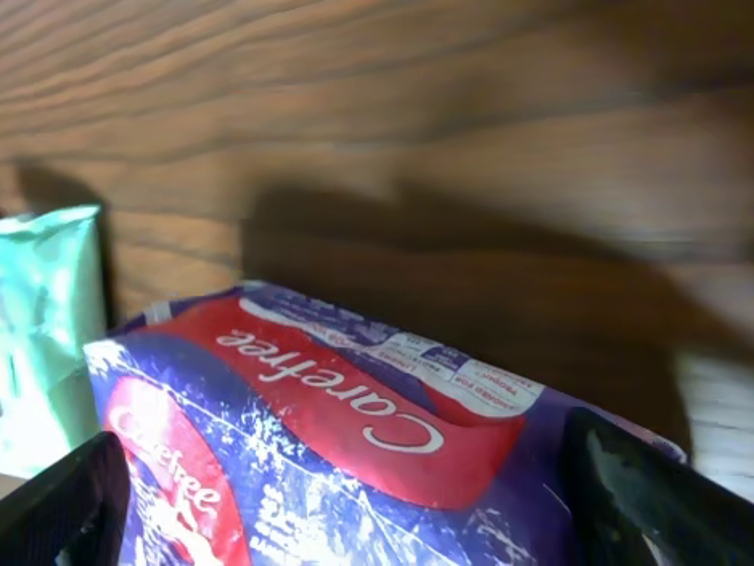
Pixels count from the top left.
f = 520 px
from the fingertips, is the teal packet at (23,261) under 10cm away no
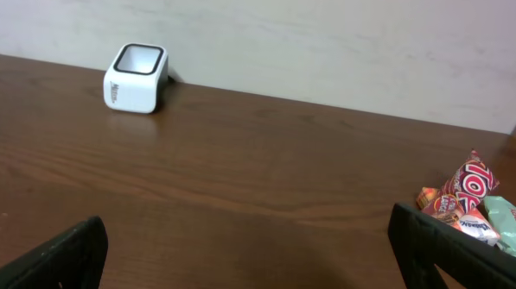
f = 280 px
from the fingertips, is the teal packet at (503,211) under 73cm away yes
